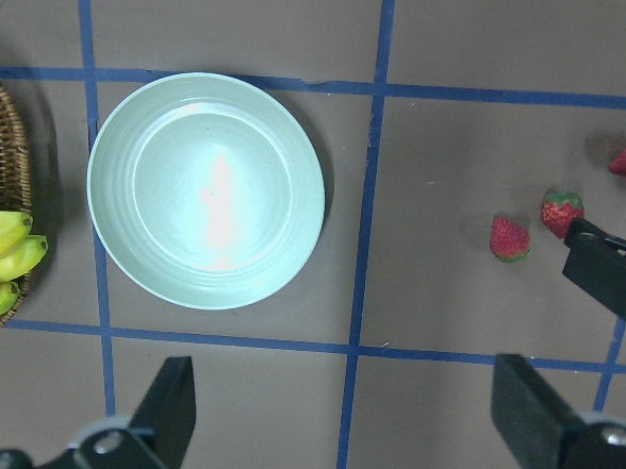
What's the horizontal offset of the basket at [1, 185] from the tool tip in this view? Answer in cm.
28.3 left
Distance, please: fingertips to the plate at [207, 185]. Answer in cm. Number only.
29.6
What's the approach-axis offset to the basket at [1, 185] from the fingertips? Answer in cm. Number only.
27.9
